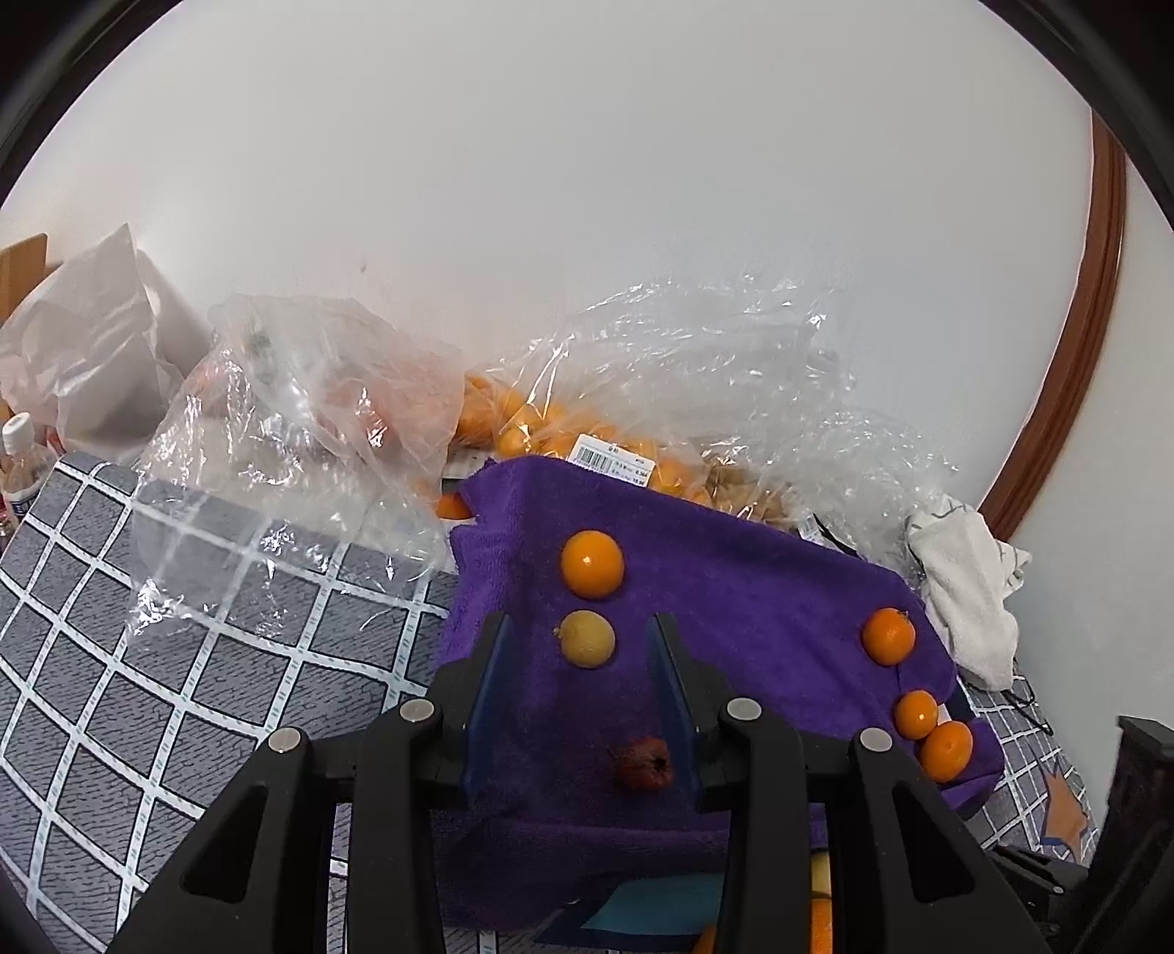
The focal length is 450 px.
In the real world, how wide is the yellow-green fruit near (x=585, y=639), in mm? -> 27 millimeters
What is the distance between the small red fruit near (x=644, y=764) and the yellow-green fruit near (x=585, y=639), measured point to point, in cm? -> 6.0 centimeters
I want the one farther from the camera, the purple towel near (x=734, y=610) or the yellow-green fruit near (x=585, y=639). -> the purple towel
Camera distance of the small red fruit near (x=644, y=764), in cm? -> 14.5 centimeters
